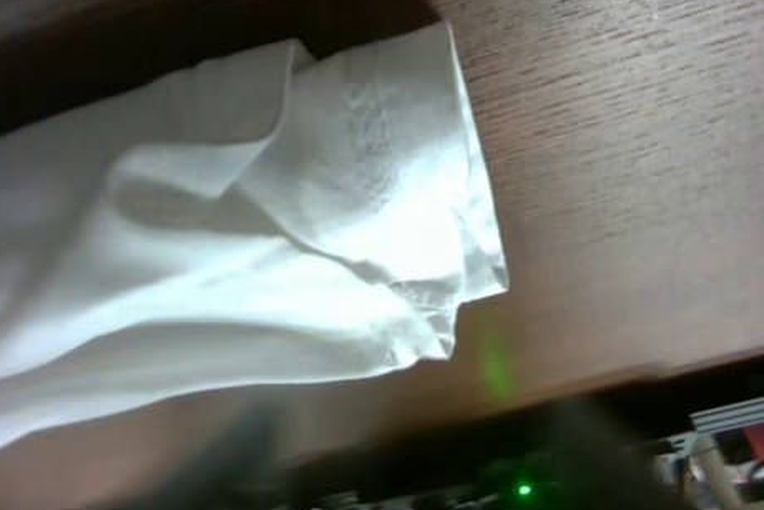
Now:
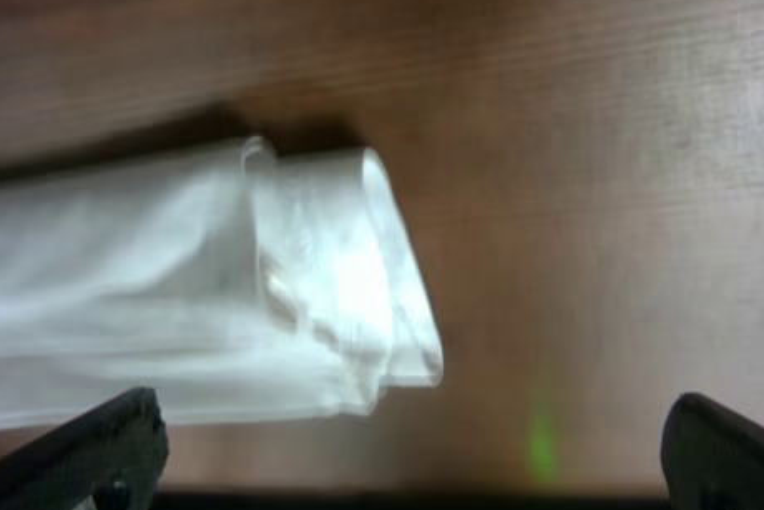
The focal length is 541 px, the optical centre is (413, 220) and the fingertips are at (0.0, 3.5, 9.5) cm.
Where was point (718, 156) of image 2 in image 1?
[610, 7]
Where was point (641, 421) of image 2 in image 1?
[582, 319]
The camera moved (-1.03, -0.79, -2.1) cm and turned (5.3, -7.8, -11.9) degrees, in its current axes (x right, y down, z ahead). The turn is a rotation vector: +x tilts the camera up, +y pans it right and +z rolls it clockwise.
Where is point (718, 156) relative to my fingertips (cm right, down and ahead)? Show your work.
In image 1: (610, 7)
Lens distortion: small
Corrected for the turn = (610, 7) rotated by (-5.3, 7.8, 11.9) degrees = (728, 105)
Parallax in y = 105 - 156 = -51 px
Pixels from centre = 105 - 220 = -115 px
Depth = (focal length * move down - pixels from centre * move ahead) / parallax = (541 * (-0.79) - (-115) * (-2.1)) / (-51) = (-427.39 - 241.5) / (-51) = -668.89 / (-51) = 13.1 cm
Right of the camera = (x - centre x) * depth / focal length = (718 - 413) * 13.1 / 541 = 7.4 cm
Down from the camera = (y - centre y) * depth / focal length = (156 - 220) * 13.1 / 541 = -1.5 cm
From the fingertips = (right, down, depth) - fingertips = (7.4, -1.5, 13.1) - (0.0, 3.5, 9.5) = (7.4, -5.0, 3.6) cm
Between the fingers? no
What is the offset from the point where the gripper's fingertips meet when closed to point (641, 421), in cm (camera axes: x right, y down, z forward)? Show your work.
In image 1: (582, 319)
Lens distortion: small
Corrected for the turn = (582, 319) rotated by (-5.3, 7.8, 11.9) degrees = (640, 422)
Parallax in x = 640 - 641 = -1 px, too small to triangulate
Depth by eye ~ 23.0 cm
Right of the camera = (x - centre x) * depth / focal length = (641 - 413) * 23.0 / 541 = 9.7 cm
Down from the camera = (y - centre y) * depth / focal length = (421 - 220) * 23.0 / 541 = 8.5 cm
From the fingertips = (right, down, depth) - fingertips = (9.7, 8.5, 23.0) - (0.0, 3.5, 9.5) = (9.7, 5.0, 13.5) cm
Between the fingers? no
